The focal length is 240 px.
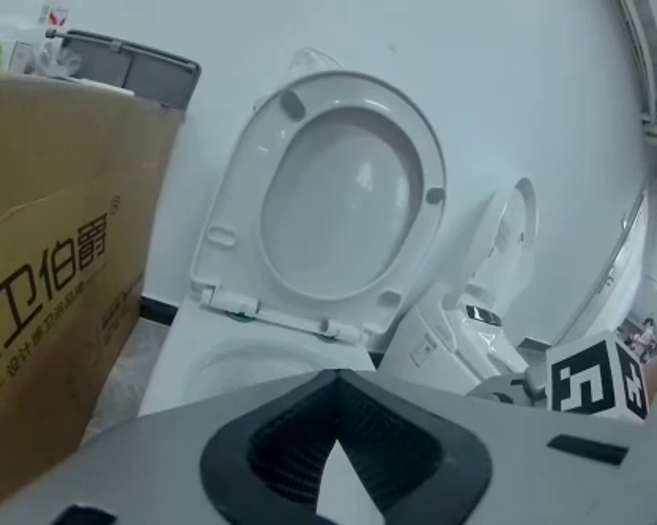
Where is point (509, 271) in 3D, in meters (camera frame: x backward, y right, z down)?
(-0.838, 0.742, 0.045)

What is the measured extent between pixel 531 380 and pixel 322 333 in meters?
0.330

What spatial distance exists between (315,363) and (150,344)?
1.847 ft

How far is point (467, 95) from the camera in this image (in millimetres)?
582

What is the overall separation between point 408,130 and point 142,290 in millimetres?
822

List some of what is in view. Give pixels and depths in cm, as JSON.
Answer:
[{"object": "lid", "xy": [342, 201], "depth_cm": 35.6}]

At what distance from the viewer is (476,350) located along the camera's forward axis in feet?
1.912

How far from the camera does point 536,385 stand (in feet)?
0.479

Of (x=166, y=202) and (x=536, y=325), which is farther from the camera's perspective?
(x=536, y=325)

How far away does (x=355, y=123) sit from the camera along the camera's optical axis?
313 millimetres

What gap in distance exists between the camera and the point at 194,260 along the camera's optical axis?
308 mm

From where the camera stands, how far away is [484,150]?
0.680 metres

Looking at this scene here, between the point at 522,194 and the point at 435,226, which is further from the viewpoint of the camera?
the point at 522,194

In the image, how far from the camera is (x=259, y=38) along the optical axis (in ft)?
1.382

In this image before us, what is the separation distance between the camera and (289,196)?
33.0 centimetres

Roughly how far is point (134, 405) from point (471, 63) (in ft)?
4.472

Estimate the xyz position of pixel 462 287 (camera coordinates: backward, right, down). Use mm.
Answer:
(-682, 416, 81)

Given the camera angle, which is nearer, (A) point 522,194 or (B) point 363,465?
(B) point 363,465
